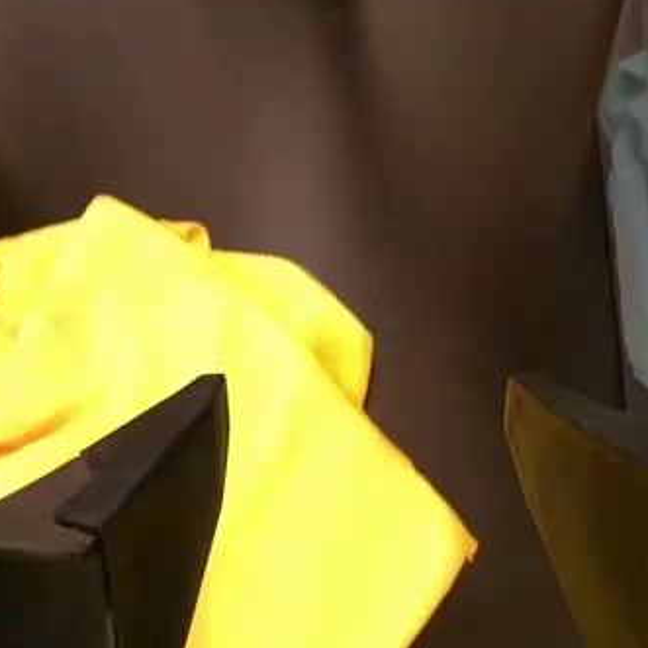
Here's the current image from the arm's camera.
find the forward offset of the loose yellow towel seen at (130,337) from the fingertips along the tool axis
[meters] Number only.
0.132
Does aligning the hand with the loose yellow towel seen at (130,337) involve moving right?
no
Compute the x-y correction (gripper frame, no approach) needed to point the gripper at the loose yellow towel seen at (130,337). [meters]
left 0.081, then down 0.042
